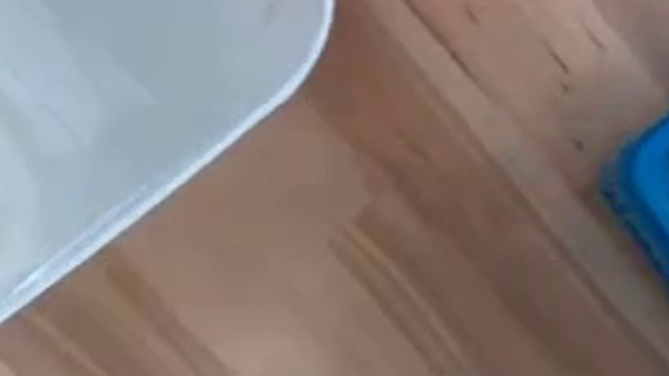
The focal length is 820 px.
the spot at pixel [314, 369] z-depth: 10.7 inches
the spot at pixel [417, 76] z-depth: 10.8 inches
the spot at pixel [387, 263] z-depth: 10.8 inches
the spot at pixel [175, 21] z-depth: 10.4 inches
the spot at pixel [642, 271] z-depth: 11.2 inches
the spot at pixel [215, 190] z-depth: 10.5 inches
